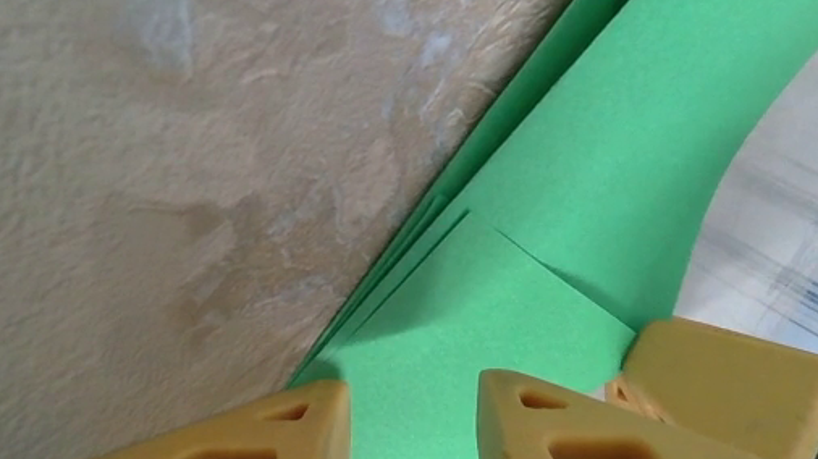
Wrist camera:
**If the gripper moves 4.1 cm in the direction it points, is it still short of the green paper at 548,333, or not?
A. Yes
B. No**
B

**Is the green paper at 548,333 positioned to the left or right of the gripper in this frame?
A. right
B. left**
A

